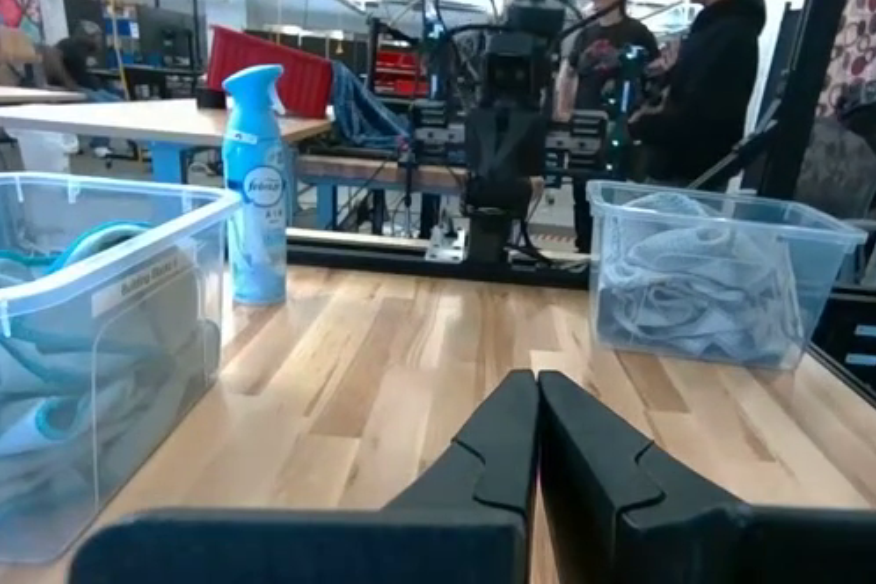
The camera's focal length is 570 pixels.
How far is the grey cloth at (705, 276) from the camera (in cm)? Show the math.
Actual span ≈ 18.7 cm
Edges: (600, 264), (794, 288)
Span in pixels = sqrt((794 - 600)^2 + (288 - 264)^2) = 195 px
Depth = focal length * actual span / span in pixels = 570 * 18.7 / 195 = 54.7 cm
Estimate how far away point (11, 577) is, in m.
0.274
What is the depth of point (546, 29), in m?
0.544
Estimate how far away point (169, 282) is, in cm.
35.8
